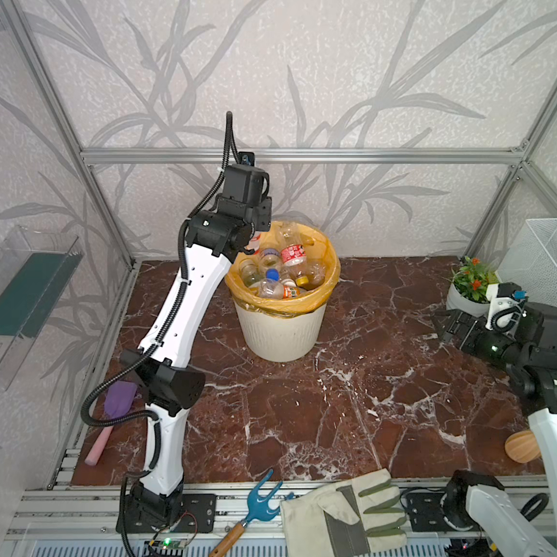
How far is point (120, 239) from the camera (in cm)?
116.9
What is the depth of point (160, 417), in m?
0.575
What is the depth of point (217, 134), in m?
0.933
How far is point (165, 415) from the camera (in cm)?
56.9
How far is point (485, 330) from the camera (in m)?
0.633
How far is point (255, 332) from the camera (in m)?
0.877
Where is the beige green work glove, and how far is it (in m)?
(364, 513), 0.741 m
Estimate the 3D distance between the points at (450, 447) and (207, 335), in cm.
68.9
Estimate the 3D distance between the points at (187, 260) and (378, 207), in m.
0.772
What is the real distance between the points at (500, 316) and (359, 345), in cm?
44.2
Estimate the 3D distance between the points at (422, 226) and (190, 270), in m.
0.895
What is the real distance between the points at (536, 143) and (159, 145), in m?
0.988
